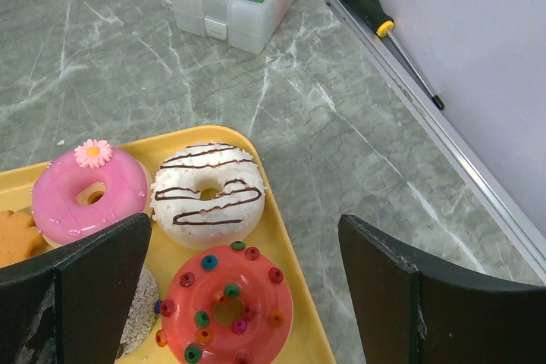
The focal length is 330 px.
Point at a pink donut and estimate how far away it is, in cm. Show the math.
Location: (62, 194)
Opposite edges: (33, 211), (141, 165)
Span in the image = √((141 − 33)² + (211 − 165)²) = 117 px
Real span ≈ 6.4 cm
Distance = focal length × real span / span in the image = 330 × 6.4 / 117 = 18.1 cm
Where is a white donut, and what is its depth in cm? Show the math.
Location: (180, 206)
Opposite edges: (151, 207), (263, 182)
Span in the image = √((263 − 151)² + (207 − 182)²) = 115 px
Real span ≈ 6.7 cm
Distance = focal length × real span / span in the image = 330 × 6.7 / 115 = 19.2 cm
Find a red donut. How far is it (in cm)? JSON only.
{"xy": [263, 292], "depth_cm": 16.3}
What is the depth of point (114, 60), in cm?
28.4
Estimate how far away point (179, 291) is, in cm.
16.2
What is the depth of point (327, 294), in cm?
19.7
